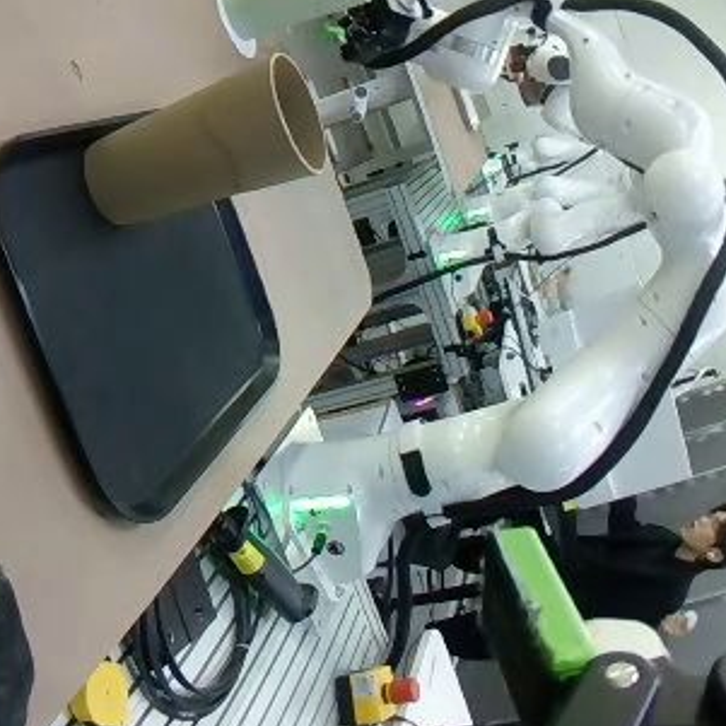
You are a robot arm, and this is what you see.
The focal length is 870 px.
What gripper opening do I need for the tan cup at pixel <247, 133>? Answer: 69 mm
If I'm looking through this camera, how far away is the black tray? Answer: 641 mm
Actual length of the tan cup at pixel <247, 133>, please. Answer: 169 mm
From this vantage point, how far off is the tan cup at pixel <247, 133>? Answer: 549 mm
